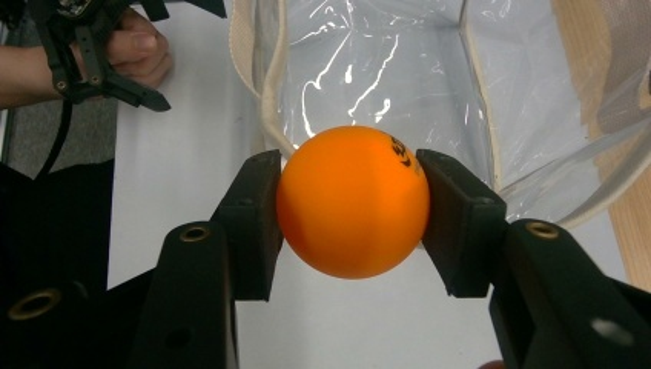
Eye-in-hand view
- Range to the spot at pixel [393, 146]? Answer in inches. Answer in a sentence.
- The camera sees the spot at pixel [393, 146] at a depth of 3.6 in.
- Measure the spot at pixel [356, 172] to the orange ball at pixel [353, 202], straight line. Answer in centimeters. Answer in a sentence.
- Measured in 3D, the distance from the spot at pixel [356, 172] to the orange ball at pixel [353, 202] is 0.8 cm.
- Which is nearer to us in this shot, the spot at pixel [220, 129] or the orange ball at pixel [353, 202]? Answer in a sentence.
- Checking the spot at pixel [220, 129] against the orange ball at pixel [353, 202], the one with less depth is the orange ball at pixel [353, 202].
